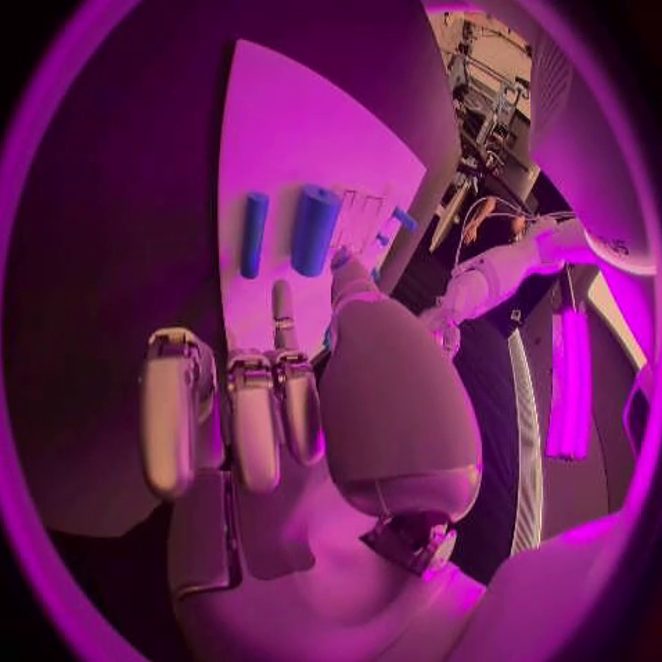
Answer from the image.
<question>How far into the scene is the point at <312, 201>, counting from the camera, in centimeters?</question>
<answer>12.6</answer>
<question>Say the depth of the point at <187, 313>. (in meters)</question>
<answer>0.115</answer>
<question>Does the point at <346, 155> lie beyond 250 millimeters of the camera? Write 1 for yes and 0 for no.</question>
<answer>0</answer>
